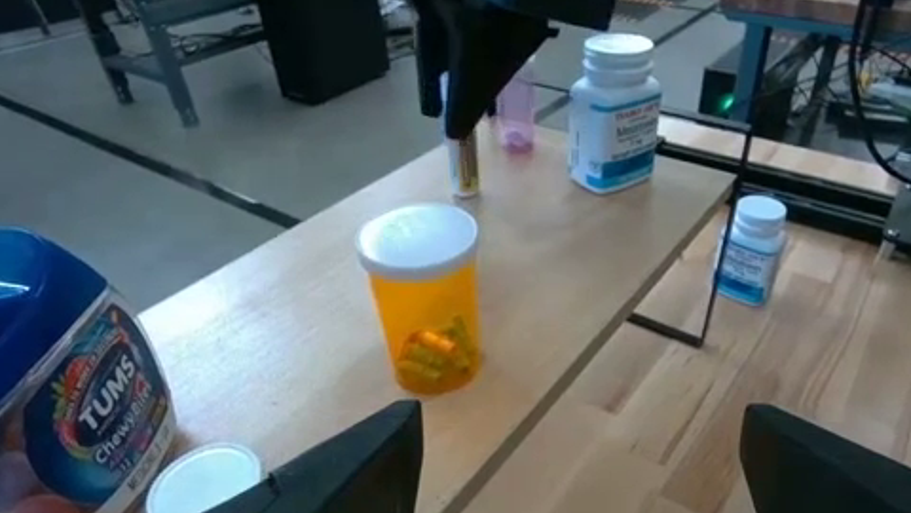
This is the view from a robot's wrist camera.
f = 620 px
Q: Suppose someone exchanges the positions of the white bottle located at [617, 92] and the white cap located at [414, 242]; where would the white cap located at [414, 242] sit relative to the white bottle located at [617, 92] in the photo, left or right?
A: right
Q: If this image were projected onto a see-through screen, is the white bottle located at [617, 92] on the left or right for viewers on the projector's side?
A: right
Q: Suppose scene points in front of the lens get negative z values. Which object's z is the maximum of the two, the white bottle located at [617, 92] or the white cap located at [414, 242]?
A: the white cap
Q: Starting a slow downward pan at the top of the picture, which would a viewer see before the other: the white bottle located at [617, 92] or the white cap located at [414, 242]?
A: the white bottle
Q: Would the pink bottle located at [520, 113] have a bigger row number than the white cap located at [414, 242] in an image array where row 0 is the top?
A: no
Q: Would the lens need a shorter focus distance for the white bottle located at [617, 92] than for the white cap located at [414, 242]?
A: no
